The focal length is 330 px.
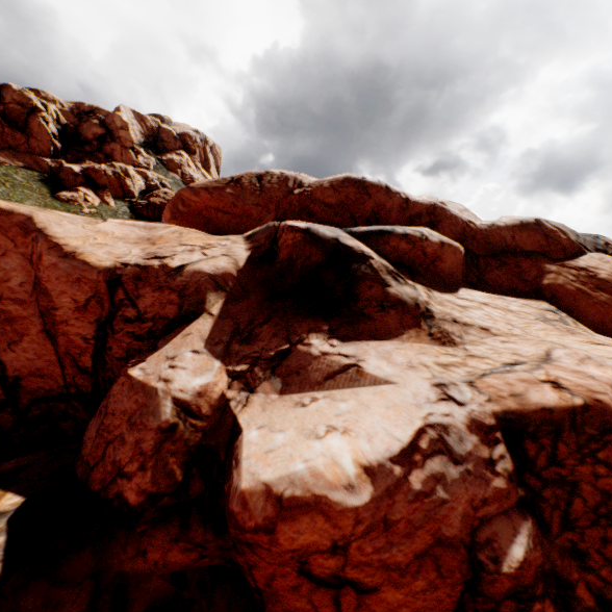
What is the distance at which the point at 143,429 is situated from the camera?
9.96 metres

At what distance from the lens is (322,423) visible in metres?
9.45

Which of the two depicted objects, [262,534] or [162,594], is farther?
[162,594]

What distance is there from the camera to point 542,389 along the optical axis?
9.55m

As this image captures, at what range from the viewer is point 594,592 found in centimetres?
708

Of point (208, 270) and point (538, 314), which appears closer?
point (208, 270)

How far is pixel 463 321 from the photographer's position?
1401cm

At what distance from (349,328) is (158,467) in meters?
8.25

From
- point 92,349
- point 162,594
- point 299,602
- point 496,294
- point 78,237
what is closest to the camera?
point 299,602

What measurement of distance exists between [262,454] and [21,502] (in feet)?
23.5

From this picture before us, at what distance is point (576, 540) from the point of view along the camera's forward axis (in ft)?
24.7

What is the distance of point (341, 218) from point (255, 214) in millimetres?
6119

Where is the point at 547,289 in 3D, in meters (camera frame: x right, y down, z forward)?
(14.03, -0.96, 19.21)

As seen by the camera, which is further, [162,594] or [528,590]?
[162,594]

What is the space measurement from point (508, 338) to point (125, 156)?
244ft

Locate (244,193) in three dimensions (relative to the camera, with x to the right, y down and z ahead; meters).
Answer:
(-4.31, -7.89, 23.04)

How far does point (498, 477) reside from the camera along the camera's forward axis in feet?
26.5

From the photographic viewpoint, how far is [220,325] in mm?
13630

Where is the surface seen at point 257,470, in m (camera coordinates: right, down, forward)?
(-1.16, 3.95, 8.09)

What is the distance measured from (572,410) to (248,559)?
8952 millimetres

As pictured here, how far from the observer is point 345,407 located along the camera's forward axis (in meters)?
10.0

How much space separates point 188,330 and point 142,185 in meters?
61.6

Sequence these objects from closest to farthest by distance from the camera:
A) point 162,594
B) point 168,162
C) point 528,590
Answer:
point 528,590 → point 162,594 → point 168,162
